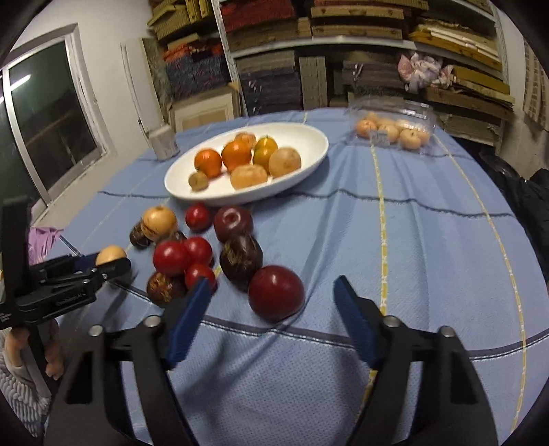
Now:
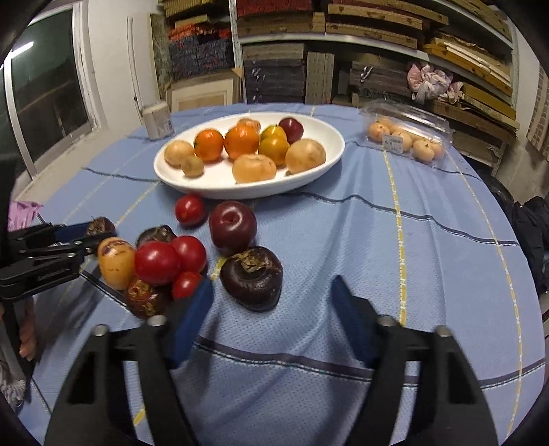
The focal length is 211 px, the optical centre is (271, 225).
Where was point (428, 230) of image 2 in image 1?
[410, 211]
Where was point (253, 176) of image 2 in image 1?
[246, 183]
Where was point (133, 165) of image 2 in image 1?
[146, 185]
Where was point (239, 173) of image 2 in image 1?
[235, 182]
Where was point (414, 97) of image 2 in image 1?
[407, 88]
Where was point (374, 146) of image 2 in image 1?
[362, 142]
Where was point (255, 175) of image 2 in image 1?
[248, 182]
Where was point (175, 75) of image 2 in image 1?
[176, 95]
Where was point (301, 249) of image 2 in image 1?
[291, 239]
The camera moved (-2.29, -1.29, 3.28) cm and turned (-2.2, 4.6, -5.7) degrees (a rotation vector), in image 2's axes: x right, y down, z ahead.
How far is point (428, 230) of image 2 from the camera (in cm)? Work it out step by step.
Same point in image 1: (410, 211)
Lens distortion: too large to triangulate
Depth ~ 17.7 cm
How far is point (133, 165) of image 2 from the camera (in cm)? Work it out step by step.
Same point in image 1: (146, 185)
Lens distortion: too large to triangulate
Depth ~ 32.9 cm
